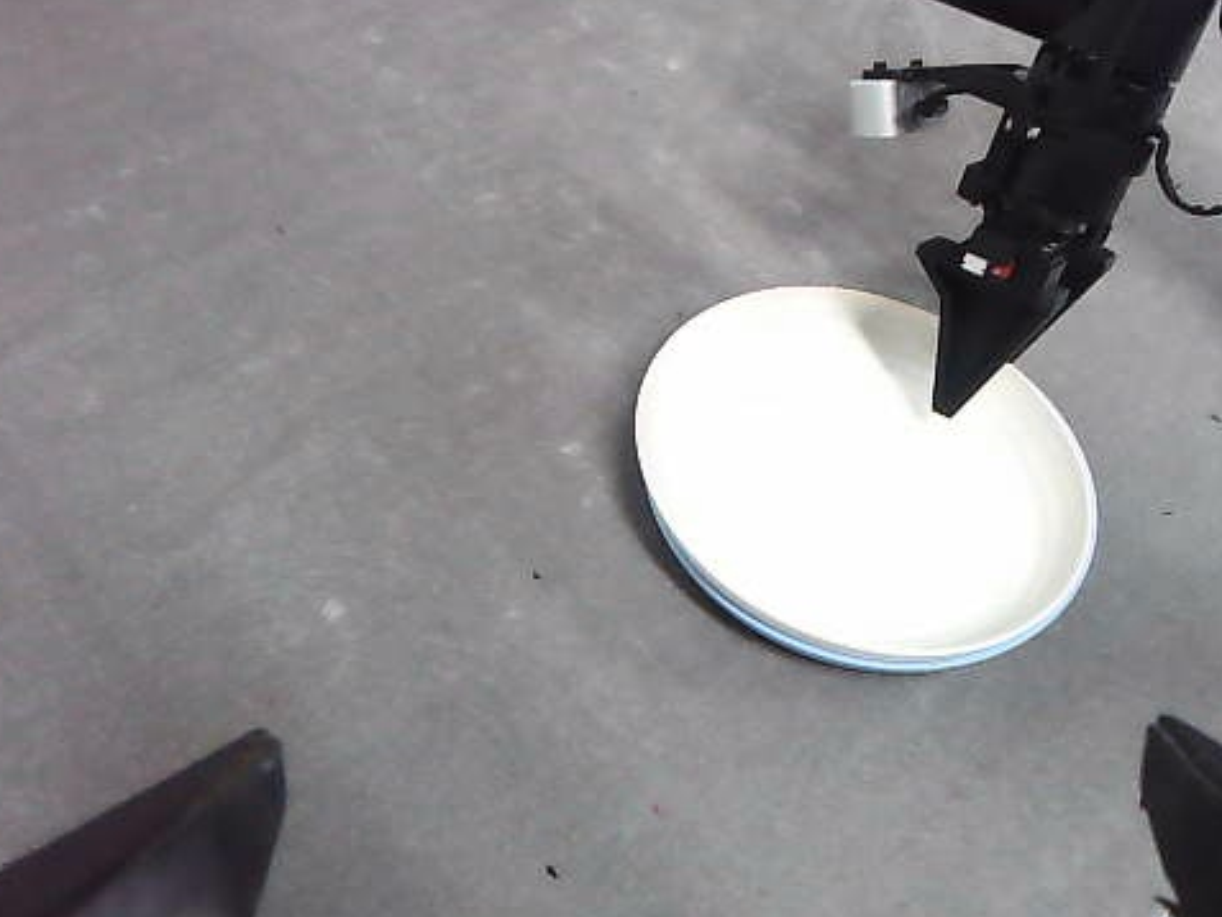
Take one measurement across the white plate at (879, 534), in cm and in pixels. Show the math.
Real span ≈ 20.4 cm
Edge pixels: (658, 352), (1058, 611)
Span in the image = sqrt((1058 - 658)^2 + (611 - 352)^2) = 477 px
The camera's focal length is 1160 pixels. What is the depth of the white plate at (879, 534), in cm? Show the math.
Distance = focal length * real span / span in the image = 1160 * 20.4 / 477 = 49.6 cm
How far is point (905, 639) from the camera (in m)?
0.472
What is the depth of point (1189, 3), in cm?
42.2
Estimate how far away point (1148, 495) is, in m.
0.551
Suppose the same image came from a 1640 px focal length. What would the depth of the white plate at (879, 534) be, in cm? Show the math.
Distance = focal length * real span / span in the image = 1640 * 20.4 / 477 = 70.1 cm
